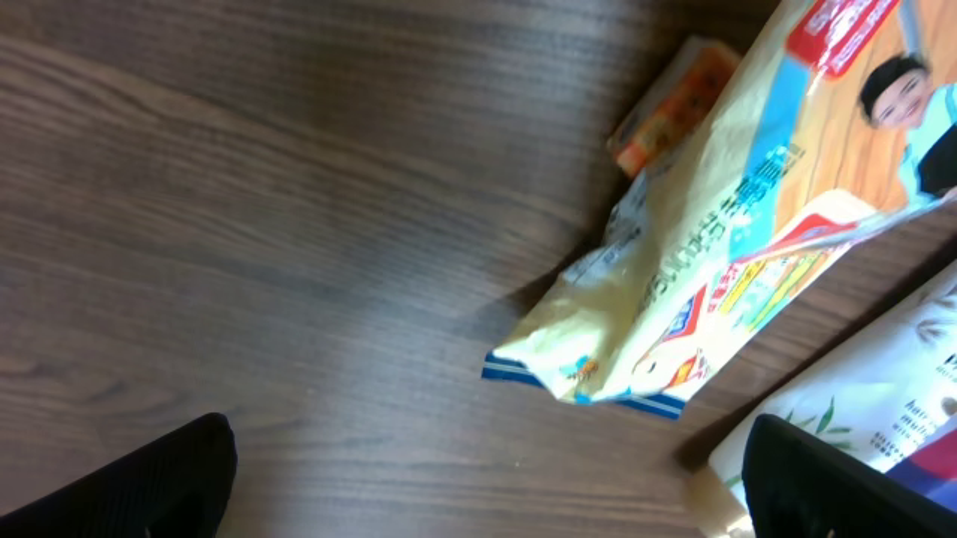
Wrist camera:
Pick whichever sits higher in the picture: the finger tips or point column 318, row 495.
the finger tips
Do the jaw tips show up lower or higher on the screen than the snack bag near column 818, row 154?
lower
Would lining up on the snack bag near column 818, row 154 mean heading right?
yep
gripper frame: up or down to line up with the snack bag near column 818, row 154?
up
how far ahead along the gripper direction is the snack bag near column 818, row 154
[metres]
0.057m
